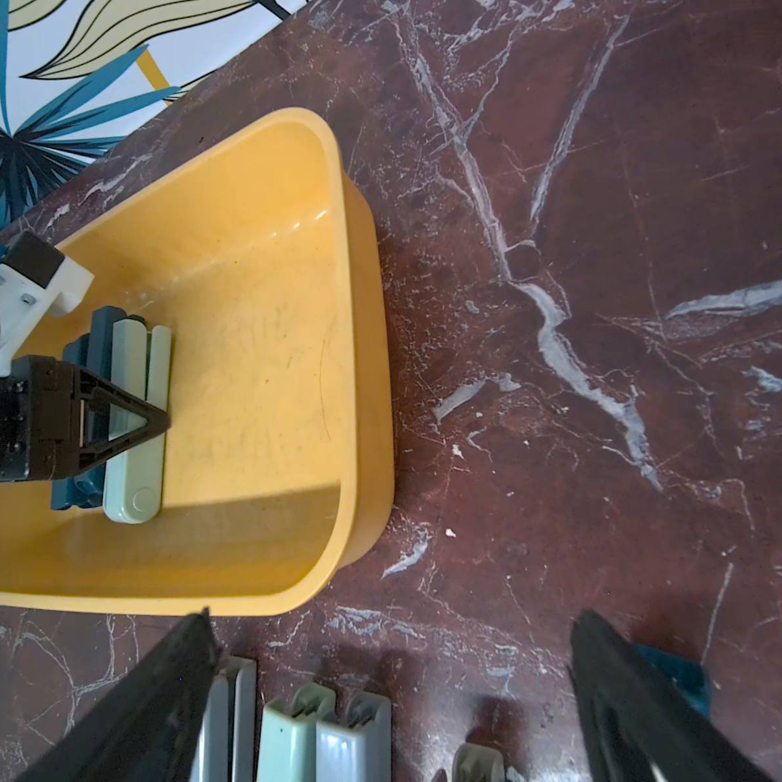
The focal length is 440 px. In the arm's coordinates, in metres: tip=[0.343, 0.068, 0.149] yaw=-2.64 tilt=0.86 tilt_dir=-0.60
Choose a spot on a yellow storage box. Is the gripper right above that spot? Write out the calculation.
Yellow storage box: pixel (235, 253)
Where the gripper would land: (522, 571)
Offset right in the picture ≈ -0.202 m
Offset up in the picture ≈ 0.209 m
Picture right, in the arm's axes = (cos(yaw), sin(yaw)) = (cos(-2.64), sin(-2.64)) = (-0.877, -0.481)
Picture up, in the arm's axes = (-sin(yaw), cos(yaw)) = (0.481, -0.877)
Move = offset right × picture right + offset up × picture up = -0.202 × (-0.877, -0.481) + 0.209 × (0.481, -0.877) = (0.278, -0.086) m
Target = tip + move = (0.343, 0.068) + (0.278, -0.086) = (0.621, -0.018) m
Length of the move = √(0.278² + (-0.086)²) = 0.291 m
Lined up (within 0.02 m)? 0.291 ≥ 0.02, so no
